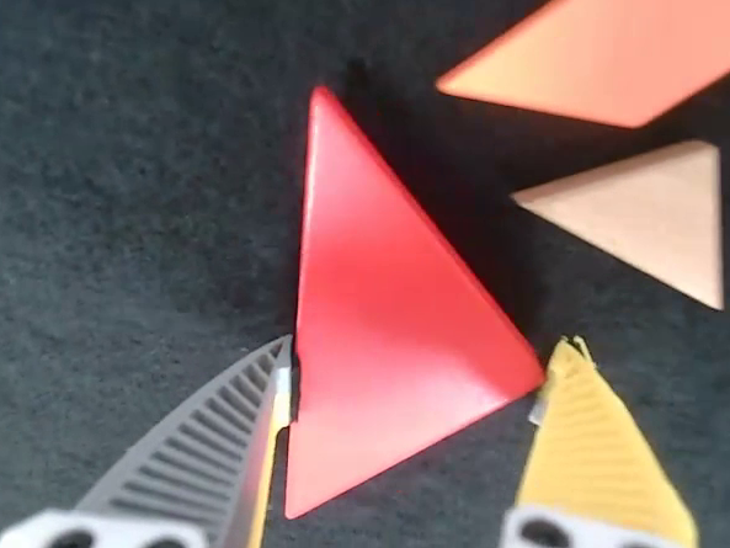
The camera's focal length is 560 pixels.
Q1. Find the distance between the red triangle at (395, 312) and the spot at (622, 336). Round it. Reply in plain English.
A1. Around 6 cm, point to point.

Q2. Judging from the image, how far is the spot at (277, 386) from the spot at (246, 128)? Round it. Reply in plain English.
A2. I get 5 cm.

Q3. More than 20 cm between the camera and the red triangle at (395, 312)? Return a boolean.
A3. false

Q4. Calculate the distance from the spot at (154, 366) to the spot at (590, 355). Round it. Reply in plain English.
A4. I'd say 10 cm.

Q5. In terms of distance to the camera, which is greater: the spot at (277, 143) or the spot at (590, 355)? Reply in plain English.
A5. Probably the spot at (590, 355).

